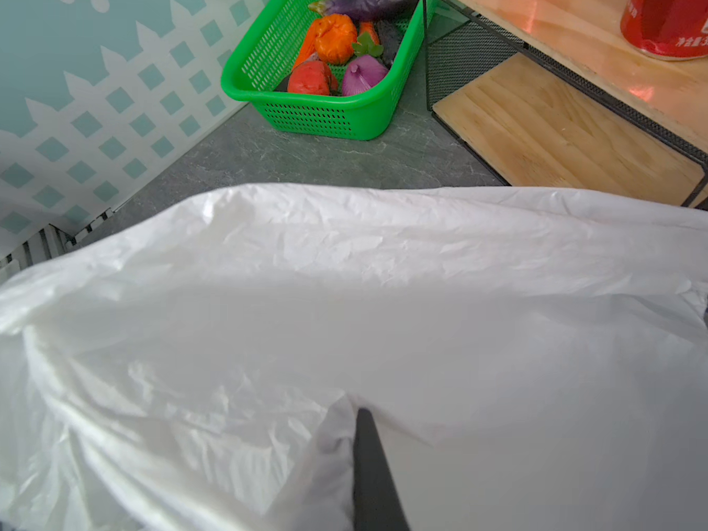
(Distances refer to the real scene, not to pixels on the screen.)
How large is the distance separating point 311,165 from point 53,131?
1.283 ft

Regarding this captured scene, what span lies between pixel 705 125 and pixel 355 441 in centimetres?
25.8

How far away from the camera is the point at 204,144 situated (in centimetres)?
56.9

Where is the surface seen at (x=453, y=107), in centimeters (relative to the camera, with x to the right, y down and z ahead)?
(13.3, -19.8, 45.3)

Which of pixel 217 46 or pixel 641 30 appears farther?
pixel 217 46

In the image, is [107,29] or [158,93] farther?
[158,93]

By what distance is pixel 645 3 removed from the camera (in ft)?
0.667

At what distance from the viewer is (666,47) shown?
0.209 m

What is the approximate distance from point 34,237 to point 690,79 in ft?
2.710

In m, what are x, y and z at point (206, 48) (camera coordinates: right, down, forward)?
(-0.251, -0.347, 0.569)

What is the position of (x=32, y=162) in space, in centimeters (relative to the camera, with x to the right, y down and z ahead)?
(-48.4, -14.7, 51.5)

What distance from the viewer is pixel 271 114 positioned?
48.7cm

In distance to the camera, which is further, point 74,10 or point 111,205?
point 111,205

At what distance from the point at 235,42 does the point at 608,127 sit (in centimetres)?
58.3

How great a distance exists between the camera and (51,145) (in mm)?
517

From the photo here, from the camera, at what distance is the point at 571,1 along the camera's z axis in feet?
0.862

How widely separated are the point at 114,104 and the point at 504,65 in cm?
58.8

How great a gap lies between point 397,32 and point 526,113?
9.25 inches

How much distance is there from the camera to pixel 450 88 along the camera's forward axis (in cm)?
45.6

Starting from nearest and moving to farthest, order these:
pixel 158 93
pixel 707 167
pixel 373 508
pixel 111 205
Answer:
1. pixel 373 508
2. pixel 707 167
3. pixel 158 93
4. pixel 111 205

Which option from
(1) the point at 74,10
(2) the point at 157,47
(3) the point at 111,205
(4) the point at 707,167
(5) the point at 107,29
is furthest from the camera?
(3) the point at 111,205

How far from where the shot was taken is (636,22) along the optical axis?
21.4cm

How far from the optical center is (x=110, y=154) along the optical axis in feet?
1.891
